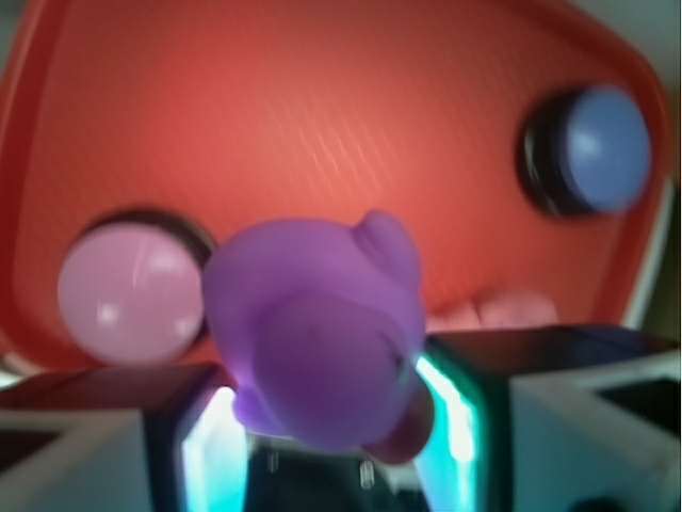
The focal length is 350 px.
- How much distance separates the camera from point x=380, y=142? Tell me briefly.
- Point x=380, y=142 sits about 0.203 meters away.
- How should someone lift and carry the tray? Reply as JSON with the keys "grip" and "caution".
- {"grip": "hold opposite sides with both hands", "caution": "keep it level so loose things don't slide"}
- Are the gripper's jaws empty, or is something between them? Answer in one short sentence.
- A purple toy is between the jaws.
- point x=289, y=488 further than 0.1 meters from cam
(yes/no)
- Yes.
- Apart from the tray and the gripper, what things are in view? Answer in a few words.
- A purple toy, a pink-topped round object, a blue-topped round object and a small pink thing
